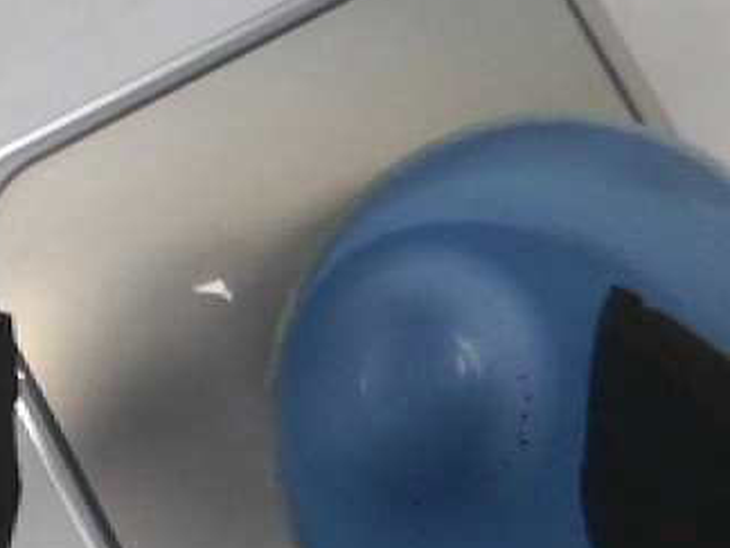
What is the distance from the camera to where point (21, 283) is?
20.4 cm

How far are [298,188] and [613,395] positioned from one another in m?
0.108

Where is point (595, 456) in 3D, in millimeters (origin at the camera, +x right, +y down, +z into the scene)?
(24, 19, 120)

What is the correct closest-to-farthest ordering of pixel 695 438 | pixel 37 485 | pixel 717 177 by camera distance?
pixel 695 438, pixel 717 177, pixel 37 485

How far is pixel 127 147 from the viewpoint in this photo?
0.209 meters

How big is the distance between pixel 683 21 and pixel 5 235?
0.545 feet

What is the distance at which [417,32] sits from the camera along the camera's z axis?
220 mm

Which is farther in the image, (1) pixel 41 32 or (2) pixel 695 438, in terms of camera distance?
(1) pixel 41 32

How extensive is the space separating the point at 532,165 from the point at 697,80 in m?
0.115

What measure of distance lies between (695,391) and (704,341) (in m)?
0.011

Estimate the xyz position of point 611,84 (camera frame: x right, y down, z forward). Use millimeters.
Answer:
(51, -39, 227)

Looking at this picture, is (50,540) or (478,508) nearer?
(478,508)

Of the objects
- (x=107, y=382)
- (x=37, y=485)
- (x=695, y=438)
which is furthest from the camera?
(x=37, y=485)

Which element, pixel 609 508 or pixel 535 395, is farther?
pixel 535 395

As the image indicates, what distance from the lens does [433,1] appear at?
222mm

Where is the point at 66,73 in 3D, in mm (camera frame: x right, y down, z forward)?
(-67, -44, 241)

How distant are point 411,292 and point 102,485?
0.228ft

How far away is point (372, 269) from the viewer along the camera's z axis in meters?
0.222

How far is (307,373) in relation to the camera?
21.9cm

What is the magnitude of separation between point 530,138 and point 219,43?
81 mm

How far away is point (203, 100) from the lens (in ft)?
0.694

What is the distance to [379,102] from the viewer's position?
21.7cm

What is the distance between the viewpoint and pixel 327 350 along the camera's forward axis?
222 mm
